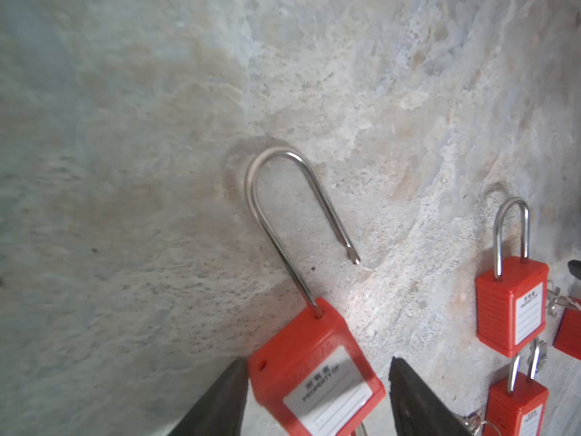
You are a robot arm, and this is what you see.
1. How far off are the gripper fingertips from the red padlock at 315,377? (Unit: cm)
1.2 cm.
